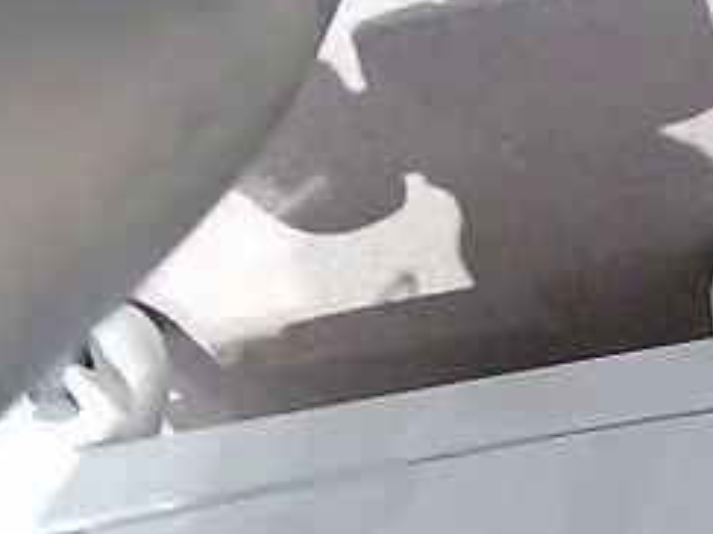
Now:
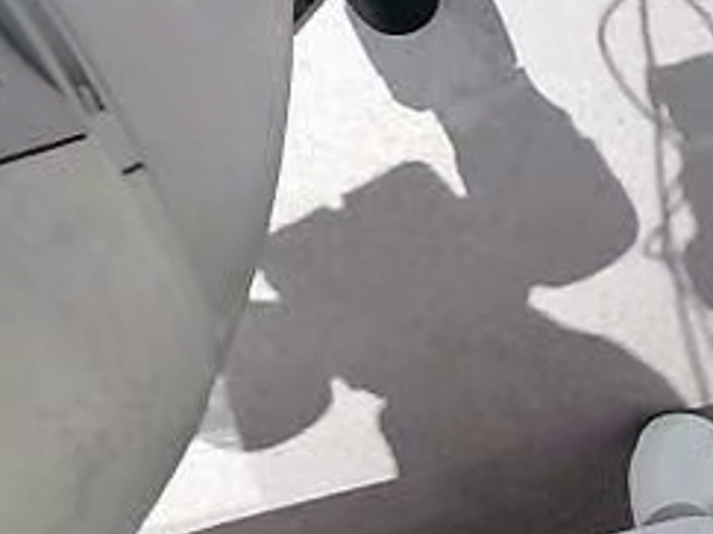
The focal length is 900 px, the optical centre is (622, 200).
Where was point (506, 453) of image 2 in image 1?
[590, 267]
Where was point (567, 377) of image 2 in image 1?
[651, 194]
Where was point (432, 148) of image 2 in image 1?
out of view
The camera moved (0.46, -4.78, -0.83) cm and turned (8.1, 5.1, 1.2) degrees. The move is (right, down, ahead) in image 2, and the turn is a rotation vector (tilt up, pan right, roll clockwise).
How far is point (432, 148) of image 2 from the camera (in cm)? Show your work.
In image 1: out of view, so can't triangulate
Depth by eye ≈ 71.8 cm
